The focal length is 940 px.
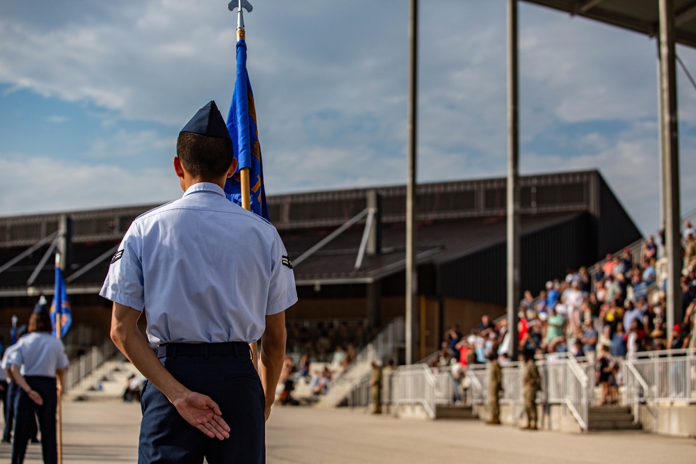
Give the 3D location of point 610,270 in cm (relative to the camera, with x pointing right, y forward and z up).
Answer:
(775, 2770, -113)

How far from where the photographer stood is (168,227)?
3.71 metres

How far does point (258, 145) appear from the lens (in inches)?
212

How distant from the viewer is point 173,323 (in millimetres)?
3637

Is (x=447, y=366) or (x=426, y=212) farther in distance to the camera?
(x=426, y=212)

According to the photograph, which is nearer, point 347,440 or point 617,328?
point 347,440

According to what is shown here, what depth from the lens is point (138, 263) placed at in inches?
145

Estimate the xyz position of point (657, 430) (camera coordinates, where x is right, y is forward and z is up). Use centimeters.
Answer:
(576, 1748, -371)

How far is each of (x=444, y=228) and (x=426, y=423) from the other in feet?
75.2

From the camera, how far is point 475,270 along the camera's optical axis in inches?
1470

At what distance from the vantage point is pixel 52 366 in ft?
30.9

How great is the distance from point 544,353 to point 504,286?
1579 centimetres

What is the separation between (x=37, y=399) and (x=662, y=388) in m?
11.9

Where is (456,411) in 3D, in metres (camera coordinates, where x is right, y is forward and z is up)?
(2.85, 24.70, -4.72)

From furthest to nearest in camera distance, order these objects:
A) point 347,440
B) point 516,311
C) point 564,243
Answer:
point 564,243 → point 516,311 → point 347,440

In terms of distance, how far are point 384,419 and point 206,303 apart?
2090cm

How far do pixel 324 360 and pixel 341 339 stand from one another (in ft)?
4.29

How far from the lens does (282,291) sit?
396 cm

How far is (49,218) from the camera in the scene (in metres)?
57.2

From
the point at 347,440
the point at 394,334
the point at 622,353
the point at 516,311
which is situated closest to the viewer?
the point at 347,440

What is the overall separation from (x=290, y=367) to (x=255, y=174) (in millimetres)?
28342

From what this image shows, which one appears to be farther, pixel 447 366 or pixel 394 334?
pixel 394 334

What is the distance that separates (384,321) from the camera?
36.3 m
